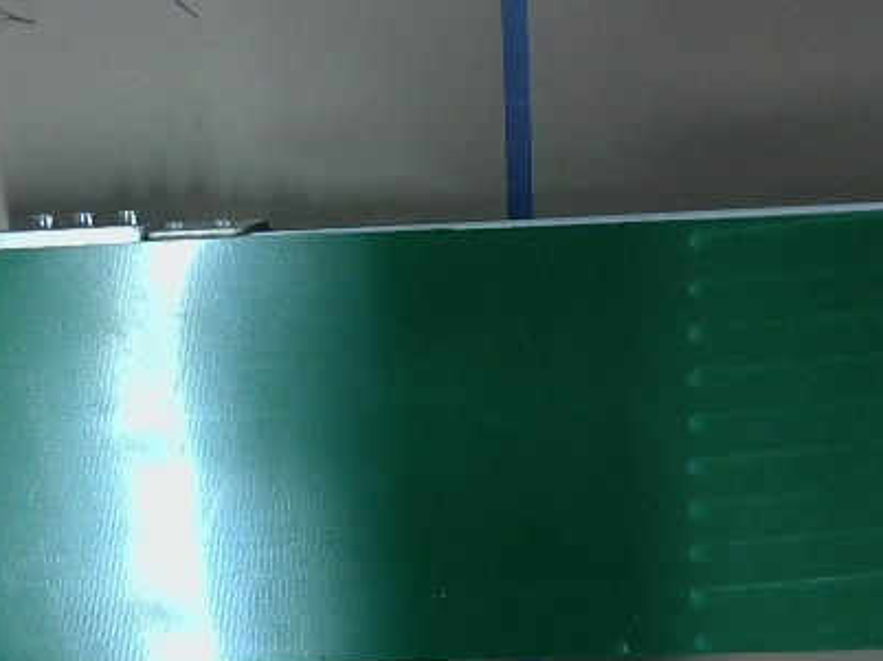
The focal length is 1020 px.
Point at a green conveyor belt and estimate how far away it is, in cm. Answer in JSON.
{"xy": [728, 433], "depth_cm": 34.1}
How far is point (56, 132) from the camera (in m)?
0.404
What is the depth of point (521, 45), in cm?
39.2
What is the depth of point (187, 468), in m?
0.350
